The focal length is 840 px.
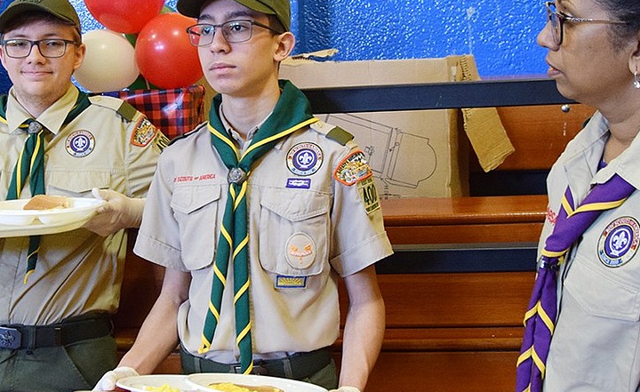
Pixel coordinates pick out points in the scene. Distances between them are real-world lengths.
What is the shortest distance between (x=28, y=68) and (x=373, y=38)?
6.81ft

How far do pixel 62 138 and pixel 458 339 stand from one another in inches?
49.4

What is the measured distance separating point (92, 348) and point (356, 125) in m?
1.19

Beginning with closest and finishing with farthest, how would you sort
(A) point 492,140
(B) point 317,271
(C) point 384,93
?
(B) point 317,271 → (C) point 384,93 → (A) point 492,140

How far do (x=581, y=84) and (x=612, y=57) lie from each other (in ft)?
0.23

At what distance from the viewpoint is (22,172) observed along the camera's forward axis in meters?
2.30

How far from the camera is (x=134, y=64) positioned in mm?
3078

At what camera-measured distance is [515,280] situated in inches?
93.4

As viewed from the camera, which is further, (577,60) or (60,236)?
(60,236)

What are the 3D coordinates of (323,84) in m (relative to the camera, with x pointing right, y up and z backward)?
(0.01, 0.41, -3.08)

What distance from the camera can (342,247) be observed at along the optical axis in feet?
6.27

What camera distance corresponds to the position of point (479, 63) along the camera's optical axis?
4016mm

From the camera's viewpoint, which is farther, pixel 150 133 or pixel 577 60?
pixel 150 133

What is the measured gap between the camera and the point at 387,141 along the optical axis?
2960 mm

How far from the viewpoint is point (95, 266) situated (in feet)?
7.59

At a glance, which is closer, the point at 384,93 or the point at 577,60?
the point at 577,60

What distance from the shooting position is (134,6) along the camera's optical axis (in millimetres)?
3012

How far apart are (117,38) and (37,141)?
2.73 feet

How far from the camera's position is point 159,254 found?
1990 mm

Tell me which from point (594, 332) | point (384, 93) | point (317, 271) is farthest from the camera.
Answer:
point (384, 93)

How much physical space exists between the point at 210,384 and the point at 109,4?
71.7 inches

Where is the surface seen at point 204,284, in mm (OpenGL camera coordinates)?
(-263, -202, -1903)

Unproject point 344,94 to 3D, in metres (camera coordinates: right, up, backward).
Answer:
(0.06, 0.27, -2.22)
